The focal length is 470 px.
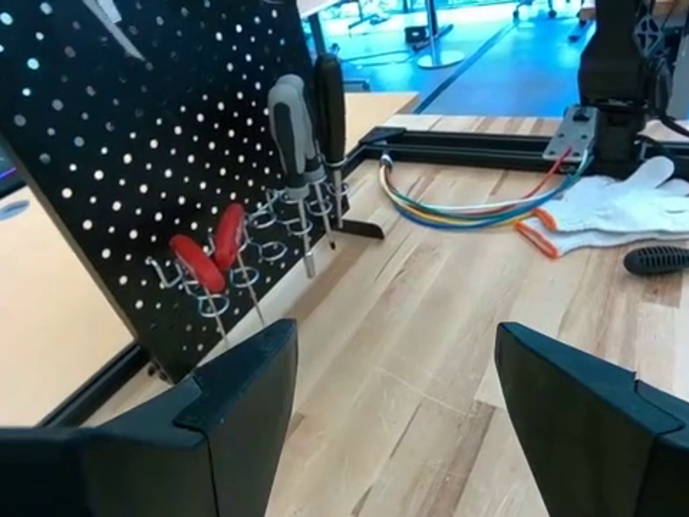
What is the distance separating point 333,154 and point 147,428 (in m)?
0.424

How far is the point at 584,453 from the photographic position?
0.232 feet

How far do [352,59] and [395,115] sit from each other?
365.7 centimetres

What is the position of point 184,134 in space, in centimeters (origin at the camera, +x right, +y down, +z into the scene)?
(-13.0, -10.1, 38.0)

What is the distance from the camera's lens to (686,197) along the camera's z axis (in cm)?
51.4

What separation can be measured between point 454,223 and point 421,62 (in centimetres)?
373.3

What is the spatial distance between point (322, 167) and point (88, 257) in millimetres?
218

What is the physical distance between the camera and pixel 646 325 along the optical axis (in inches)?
15.44

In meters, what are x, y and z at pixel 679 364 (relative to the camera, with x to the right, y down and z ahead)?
(0.265, 0.083, 0.356)

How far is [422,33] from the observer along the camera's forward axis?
449.1 centimetres

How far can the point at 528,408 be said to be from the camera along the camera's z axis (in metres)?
0.089

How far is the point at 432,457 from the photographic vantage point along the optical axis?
13.40 inches

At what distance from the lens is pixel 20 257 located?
774 mm

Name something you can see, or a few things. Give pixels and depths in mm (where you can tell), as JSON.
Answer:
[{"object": "white glove", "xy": [625, 201], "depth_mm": 506}, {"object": "coiled cable", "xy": [467, 214]}, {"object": "black peg board", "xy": [63, 158], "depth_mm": 313}, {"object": "black-handled screwdriver", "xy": [675, 259], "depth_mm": 421}]

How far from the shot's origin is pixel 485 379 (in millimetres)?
384

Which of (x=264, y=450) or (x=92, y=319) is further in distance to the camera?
(x=92, y=319)

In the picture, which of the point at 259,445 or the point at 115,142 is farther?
the point at 115,142

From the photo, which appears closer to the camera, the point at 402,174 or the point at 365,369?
the point at 365,369
